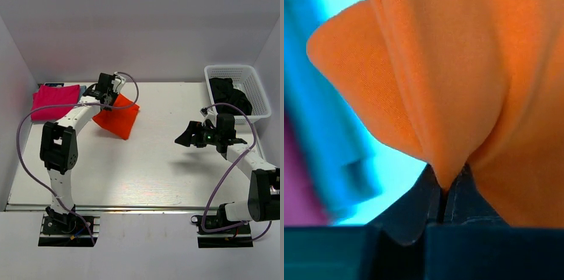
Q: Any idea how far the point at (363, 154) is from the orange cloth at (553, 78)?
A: 0.192 meters
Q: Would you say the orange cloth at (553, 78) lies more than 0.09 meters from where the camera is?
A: Yep
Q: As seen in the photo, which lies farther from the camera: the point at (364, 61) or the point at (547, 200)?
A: The point at (547, 200)
